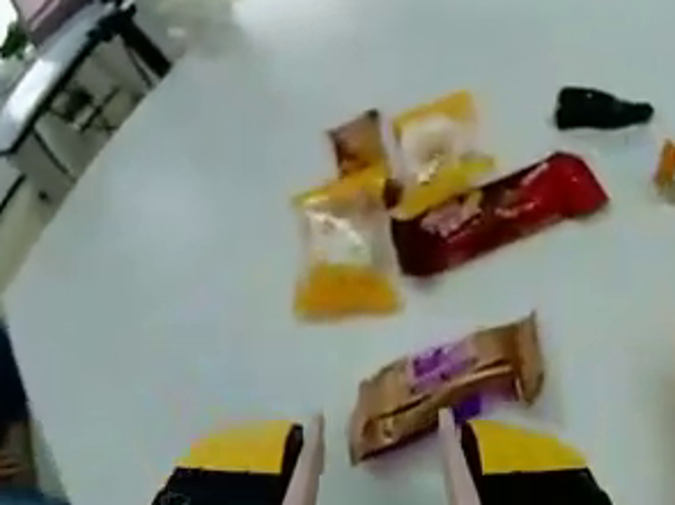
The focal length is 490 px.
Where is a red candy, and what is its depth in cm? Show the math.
Position in the image: (524, 203)
Edges: (397, 253), (593, 175)
Apparent span = √((593 − 397)² + (253 − 175)²) = 211 px
Real span ≈ 9.4 cm
Depth = focal length × real span ÷ apparent span = 490 × 9.4 ÷ 211 = 21.8 cm
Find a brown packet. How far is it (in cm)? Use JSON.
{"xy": [499, 359], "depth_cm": 15.7}
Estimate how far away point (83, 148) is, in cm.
249.2
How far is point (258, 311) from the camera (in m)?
0.250
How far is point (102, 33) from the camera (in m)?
0.579
